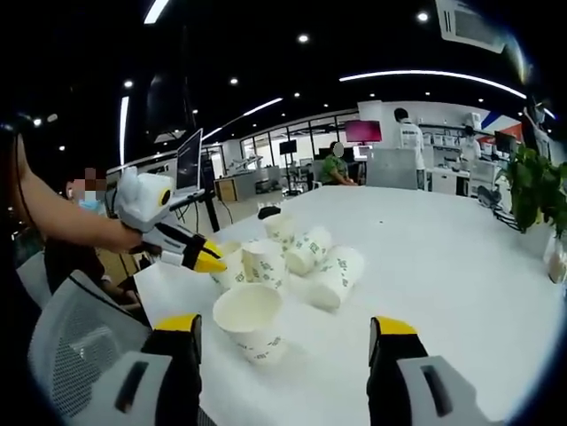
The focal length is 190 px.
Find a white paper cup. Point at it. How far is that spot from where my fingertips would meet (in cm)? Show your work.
Where the fingertips would meet: at (299, 305), depth ~ 12.8 cm
White paper cup: at (333, 280), depth ~ 24.1 cm
Ahead = object depth - fingertip depth = 24.1 - 12.8 = 11.3 cm
Right of the fingertips ~ 5.6 cm
Down from the fingertips ~ 1.4 cm
Straight-line distance = sqrt(ahead**2 + right**2 + down**2) = sqrt(11.3**2 + 5.6**2 + 1.4**2) = 12.7 cm
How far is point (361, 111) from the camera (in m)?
4.021
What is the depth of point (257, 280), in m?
0.295
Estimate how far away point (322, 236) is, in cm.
36.0
